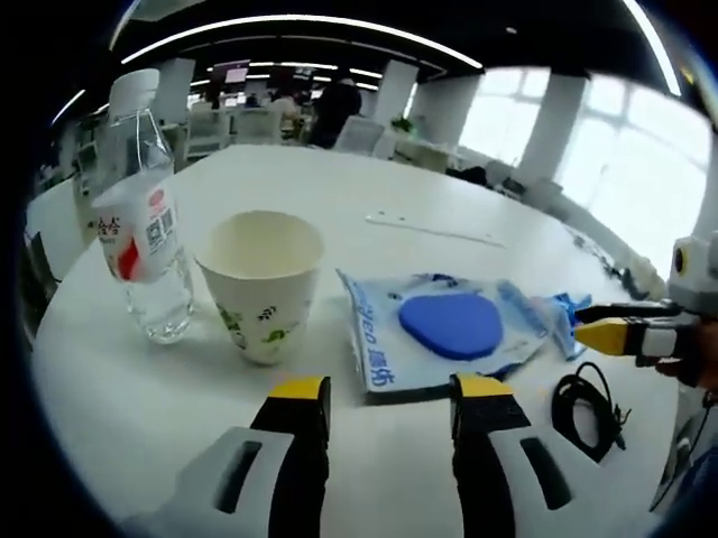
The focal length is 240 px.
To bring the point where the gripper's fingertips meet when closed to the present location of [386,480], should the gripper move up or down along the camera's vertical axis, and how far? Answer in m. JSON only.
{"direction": "down", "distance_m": 0.065}

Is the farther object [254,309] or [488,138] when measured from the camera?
[488,138]

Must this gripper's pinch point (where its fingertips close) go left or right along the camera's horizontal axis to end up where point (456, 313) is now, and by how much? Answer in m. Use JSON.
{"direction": "right", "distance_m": 0.070}

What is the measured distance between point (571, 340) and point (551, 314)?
44mm

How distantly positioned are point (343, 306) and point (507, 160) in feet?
11.81

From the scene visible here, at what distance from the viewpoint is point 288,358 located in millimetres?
149

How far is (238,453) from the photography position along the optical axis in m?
0.05

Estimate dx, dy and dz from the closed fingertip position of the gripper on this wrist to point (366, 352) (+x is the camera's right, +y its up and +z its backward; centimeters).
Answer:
(-0.8, 0.1, -2.6)

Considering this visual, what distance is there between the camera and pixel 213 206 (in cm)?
28.4

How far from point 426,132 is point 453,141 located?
1.18 metres

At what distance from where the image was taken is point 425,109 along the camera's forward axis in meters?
4.86

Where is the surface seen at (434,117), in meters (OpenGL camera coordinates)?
(1.186, 3.647, -4.488)

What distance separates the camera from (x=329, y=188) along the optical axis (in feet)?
1.43

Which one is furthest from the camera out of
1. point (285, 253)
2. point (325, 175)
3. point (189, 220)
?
point (325, 175)

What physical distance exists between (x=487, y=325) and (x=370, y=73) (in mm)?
5953

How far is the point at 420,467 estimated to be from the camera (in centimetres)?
10.8

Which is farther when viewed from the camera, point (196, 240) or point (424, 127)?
point (424, 127)

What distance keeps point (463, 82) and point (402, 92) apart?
4.811 feet

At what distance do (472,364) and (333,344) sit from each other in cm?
10.9

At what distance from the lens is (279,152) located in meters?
0.63

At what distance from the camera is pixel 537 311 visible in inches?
8.87

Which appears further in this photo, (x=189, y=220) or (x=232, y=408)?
(x=189, y=220)

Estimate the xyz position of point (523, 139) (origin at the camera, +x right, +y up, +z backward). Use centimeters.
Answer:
(193.1, 188.2, -246.1)

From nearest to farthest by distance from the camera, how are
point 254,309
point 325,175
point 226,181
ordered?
point 254,309
point 226,181
point 325,175

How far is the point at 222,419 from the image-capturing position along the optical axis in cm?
9.8

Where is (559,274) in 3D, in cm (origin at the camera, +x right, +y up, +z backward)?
(38.9, 0.5, -42.2)

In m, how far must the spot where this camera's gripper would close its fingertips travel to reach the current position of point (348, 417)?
0.04
